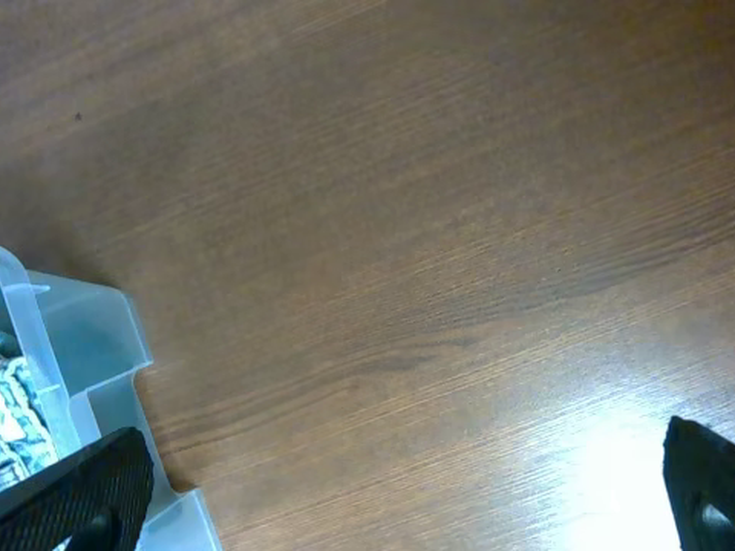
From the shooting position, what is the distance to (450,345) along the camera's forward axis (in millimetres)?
377

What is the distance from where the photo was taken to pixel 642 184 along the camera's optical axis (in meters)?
0.371

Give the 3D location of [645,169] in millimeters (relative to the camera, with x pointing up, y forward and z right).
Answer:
(82, 371, 213)

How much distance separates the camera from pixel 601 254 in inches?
14.61

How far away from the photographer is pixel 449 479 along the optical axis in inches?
14.69

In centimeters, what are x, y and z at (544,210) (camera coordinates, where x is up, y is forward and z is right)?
(5.0, 37.6, 13.6)

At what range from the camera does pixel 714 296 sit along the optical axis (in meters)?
0.363

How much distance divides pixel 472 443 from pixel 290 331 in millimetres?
163

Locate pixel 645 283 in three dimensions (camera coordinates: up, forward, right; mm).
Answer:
(-6, 367, 211)

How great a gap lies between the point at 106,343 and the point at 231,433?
11.5 centimetres

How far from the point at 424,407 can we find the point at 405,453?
38 millimetres

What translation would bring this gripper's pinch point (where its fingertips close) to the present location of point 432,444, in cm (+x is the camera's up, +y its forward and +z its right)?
(-9.4, 28.0, 4.6)

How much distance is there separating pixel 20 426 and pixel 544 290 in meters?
0.353

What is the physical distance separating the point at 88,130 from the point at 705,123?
48.8 centimetres

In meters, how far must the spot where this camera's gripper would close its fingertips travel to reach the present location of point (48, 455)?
0.288

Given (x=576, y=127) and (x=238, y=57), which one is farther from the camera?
(x=238, y=57)

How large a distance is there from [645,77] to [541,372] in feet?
0.796

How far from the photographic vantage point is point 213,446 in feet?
1.276

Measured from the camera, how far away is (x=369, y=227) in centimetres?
38.7

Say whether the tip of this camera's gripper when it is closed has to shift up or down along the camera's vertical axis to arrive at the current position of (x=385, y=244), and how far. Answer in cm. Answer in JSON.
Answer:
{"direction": "up", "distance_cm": 5.9}

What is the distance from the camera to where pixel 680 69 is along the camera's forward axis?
372 millimetres

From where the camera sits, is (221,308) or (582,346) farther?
(221,308)

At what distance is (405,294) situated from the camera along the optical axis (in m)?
0.382

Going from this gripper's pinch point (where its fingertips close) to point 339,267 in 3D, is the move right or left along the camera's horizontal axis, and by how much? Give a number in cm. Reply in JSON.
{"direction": "left", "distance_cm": 2.5}
